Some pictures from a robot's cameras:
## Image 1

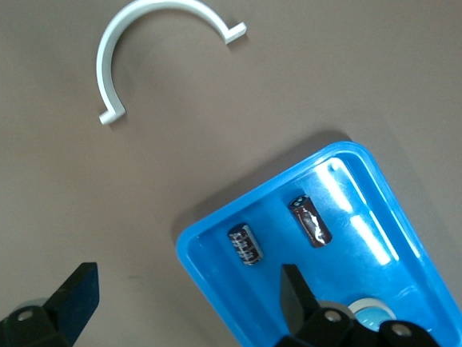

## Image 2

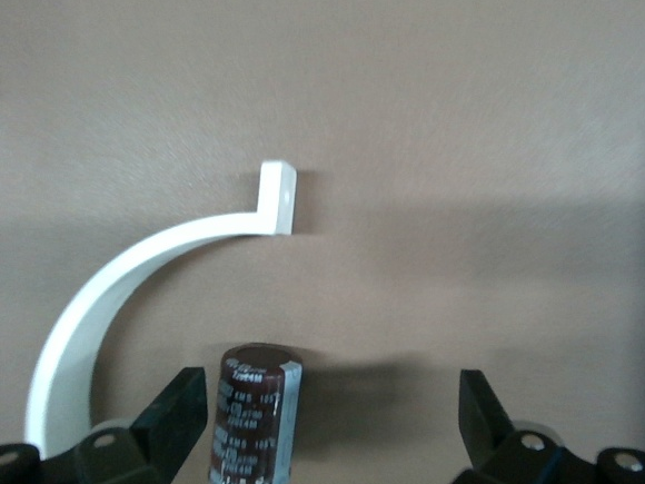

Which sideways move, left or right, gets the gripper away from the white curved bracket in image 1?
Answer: Right.
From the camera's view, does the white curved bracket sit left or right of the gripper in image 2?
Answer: Left.
